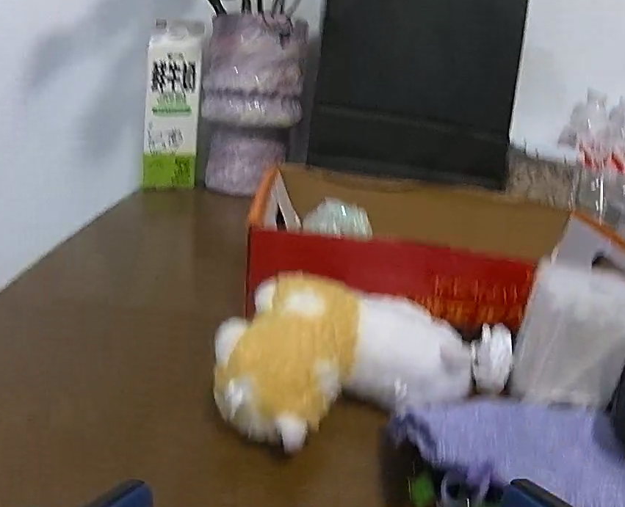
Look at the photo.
Can you tell how far the pale crinkled ball at (336, 219) is from the camera? (in cm) No need to be exact. Write numbers in words.
Answer:
Forty-seven centimetres.
Depth comparison between the brown bench at (39, 387) and the red cardboard box at (450, 292): which is farther?
Answer:
The red cardboard box.
farther from camera: the black paper bag at (417, 79) than the purple cloth at (538, 453)?
Answer:
Yes.
Say which is nearer to the lens: the milk carton at (173, 108) or point (121, 424).
Answer:
Point (121, 424).
For point (371, 114) and point (14, 350), whose distance to the camera is larger?
Answer:
Point (371, 114).
How much more distant from the viewpoint is point (540, 132) than point (489, 26)? (in cm) No need to be exact. Write numbers in words.
Answer:
Fifteen centimetres.
